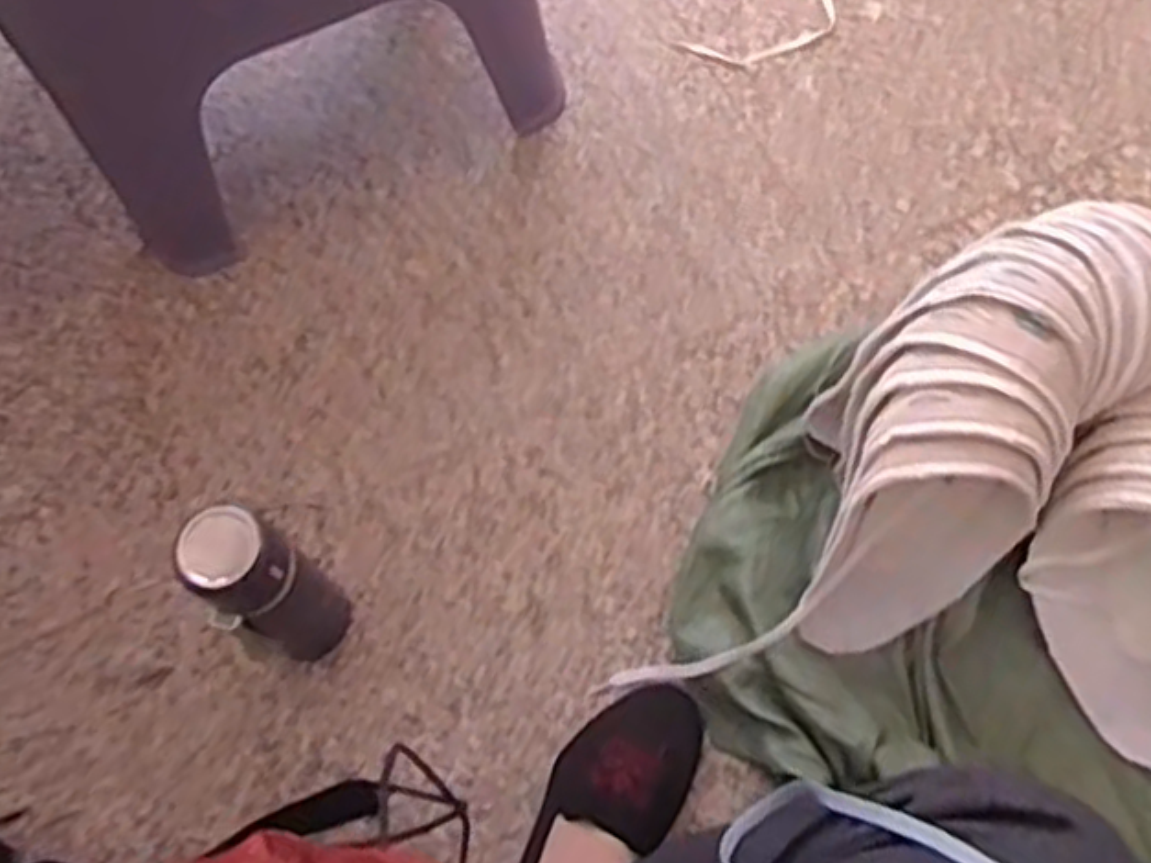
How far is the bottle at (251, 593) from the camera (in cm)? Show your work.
Endpoints: (188, 519), (332, 652)
Physical span ≈ 13.7 cm
Apparent span = √((332 - 188)² + (652 - 519)²) = 196 px
Focal length ≈ 1160 px
Distance from the camera = focal length × physical span / apparent span = 1160 × 13.7 / 196 = 81.1 cm
